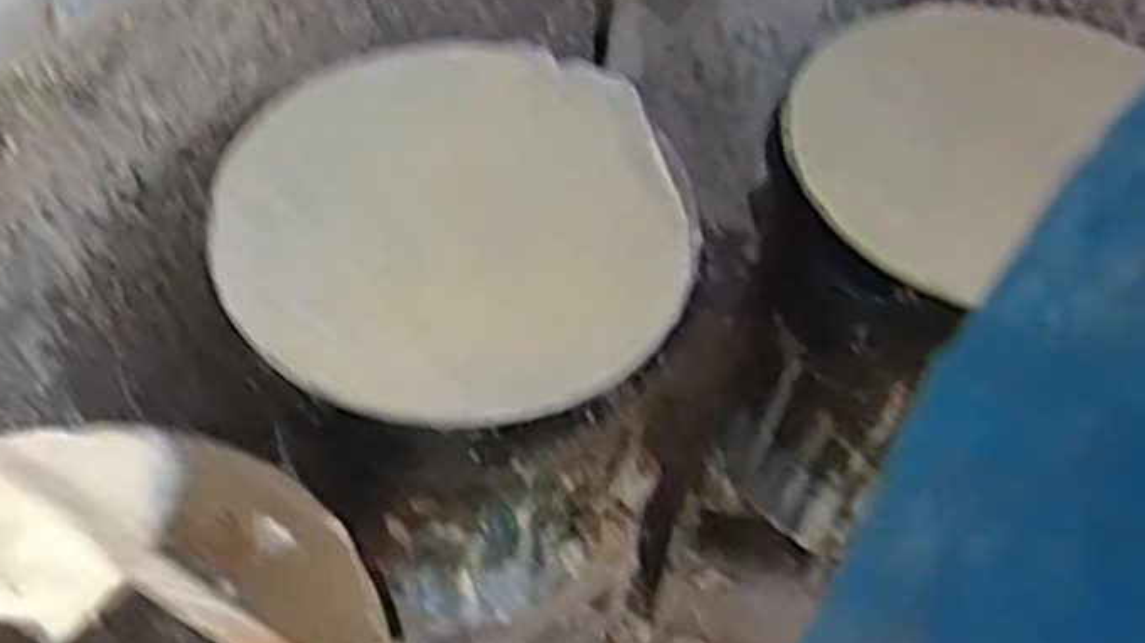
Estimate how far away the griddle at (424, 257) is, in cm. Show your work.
Opposite edges: (206, 238), (702, 238)
Actual size: about 39.4 cm
Apparent size = 702 - 206 = 496 px
Focal length: about 1120 px
Distance from the camera = focal length * actual size / apparent size = 1120 * 39.4 / 496 = 89.0 cm
